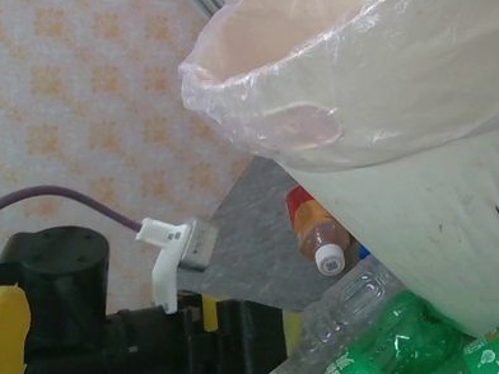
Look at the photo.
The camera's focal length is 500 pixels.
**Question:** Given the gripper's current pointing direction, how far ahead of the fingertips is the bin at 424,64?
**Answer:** 14.4 cm

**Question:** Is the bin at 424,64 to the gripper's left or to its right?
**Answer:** Right

